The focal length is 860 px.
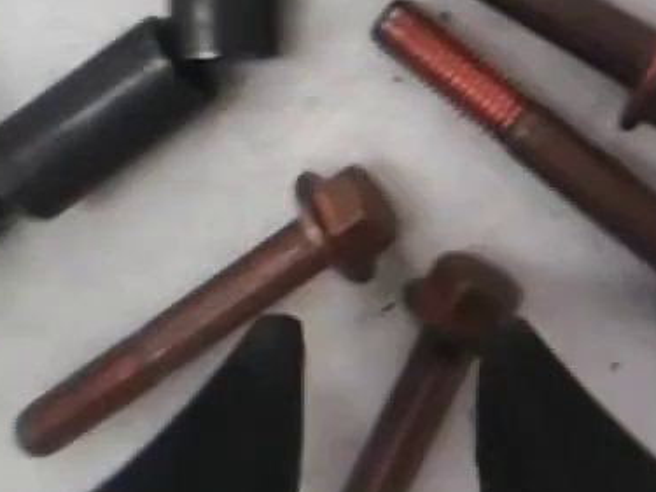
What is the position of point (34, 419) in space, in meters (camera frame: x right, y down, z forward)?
(-0.050, 0.029, 0.158)

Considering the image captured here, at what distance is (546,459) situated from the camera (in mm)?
84

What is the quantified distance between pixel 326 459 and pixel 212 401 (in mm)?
65

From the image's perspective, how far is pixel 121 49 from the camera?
0.14 m

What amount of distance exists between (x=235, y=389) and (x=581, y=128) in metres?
0.07

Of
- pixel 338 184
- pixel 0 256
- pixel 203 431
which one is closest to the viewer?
pixel 203 431

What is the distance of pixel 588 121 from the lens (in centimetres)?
13.6

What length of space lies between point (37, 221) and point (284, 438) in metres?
0.08

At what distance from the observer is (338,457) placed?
6.08 inches

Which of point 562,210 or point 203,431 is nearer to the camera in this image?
point 203,431

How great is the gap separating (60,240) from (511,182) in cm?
8.0

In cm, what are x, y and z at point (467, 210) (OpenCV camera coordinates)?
(2.3, -0.6, 14.2)

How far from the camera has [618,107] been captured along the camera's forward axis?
5.29 inches

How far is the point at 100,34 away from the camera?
14.9 centimetres

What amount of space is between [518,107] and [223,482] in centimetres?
7.5

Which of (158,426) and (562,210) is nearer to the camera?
(562,210)

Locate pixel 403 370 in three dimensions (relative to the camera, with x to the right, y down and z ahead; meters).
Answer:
(0.012, 0.020, 0.144)

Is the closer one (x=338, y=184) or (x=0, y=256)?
(x=338, y=184)

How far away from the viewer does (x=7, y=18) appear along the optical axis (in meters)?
0.15

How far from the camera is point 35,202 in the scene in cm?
14.2

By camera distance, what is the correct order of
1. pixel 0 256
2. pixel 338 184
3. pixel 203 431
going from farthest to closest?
pixel 0 256, pixel 338 184, pixel 203 431

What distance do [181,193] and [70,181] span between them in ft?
0.06

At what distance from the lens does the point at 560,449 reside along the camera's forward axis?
8.5cm
